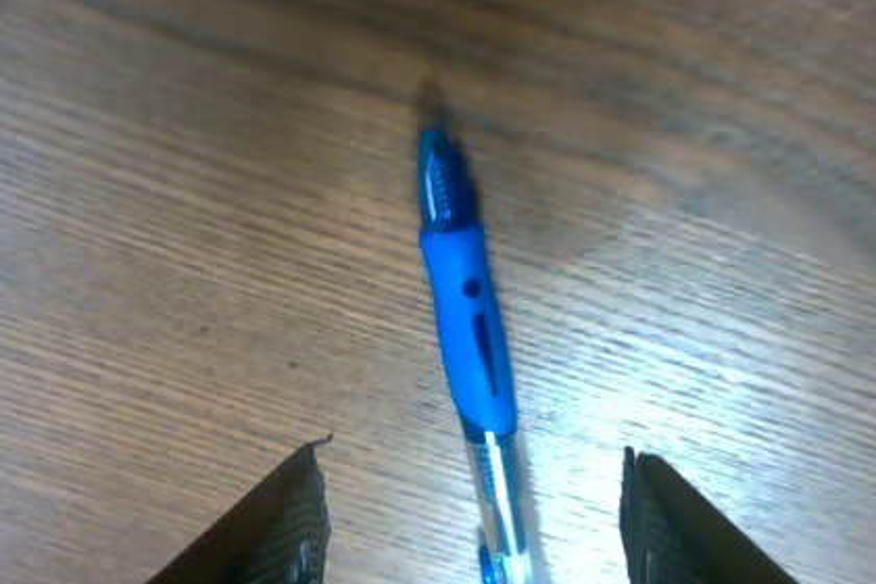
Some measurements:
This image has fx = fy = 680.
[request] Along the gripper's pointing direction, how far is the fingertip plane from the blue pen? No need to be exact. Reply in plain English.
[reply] About 26 millimetres.
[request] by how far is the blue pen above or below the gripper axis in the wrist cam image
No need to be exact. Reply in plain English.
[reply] Moving 3 millimetres up aligns it.
